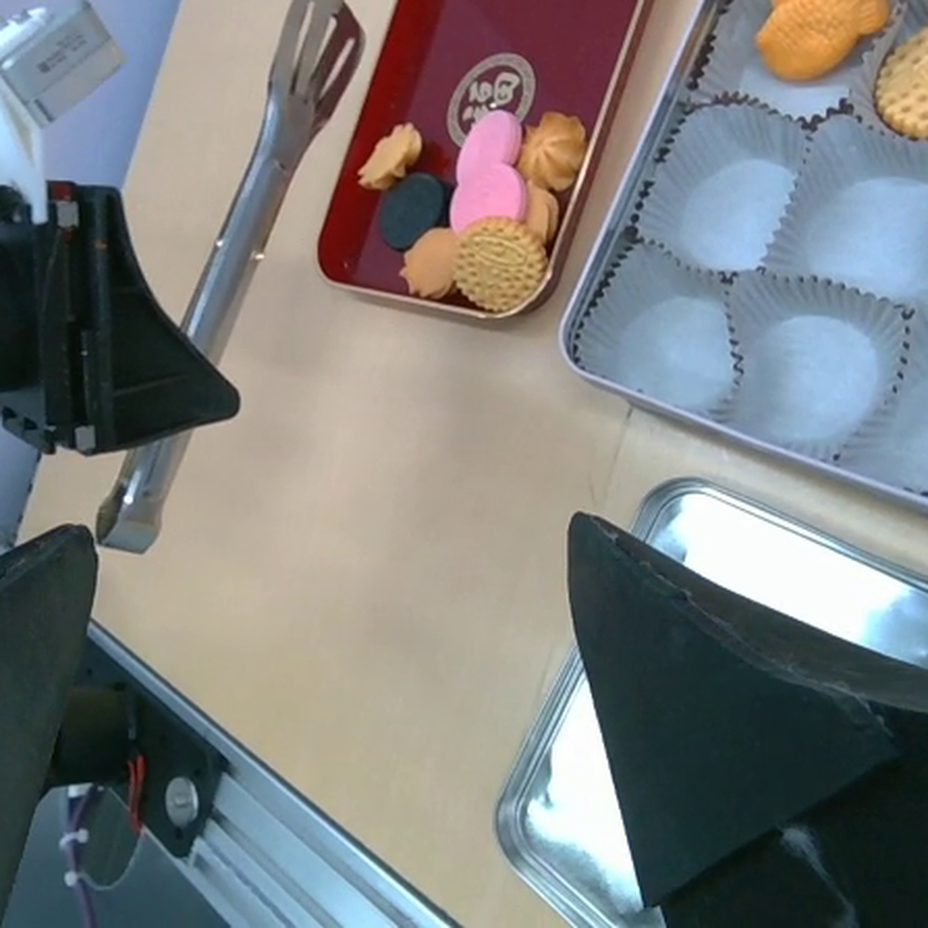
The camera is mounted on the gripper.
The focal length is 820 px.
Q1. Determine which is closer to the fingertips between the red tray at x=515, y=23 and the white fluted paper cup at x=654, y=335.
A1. white fluted paper cup

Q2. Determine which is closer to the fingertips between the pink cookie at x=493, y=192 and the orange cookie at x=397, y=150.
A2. pink cookie

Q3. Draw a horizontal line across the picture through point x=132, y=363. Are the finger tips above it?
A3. no

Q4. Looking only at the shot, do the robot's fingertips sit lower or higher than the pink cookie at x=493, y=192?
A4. lower

